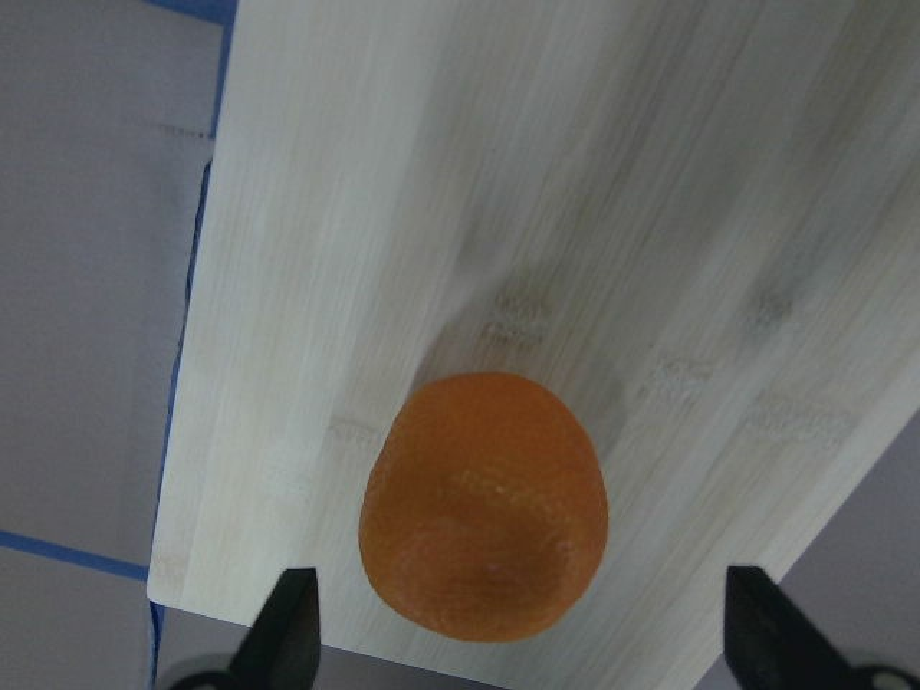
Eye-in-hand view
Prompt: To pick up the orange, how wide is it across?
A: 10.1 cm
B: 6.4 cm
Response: B

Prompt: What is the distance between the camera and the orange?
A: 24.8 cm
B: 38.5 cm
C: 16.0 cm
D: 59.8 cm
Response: C

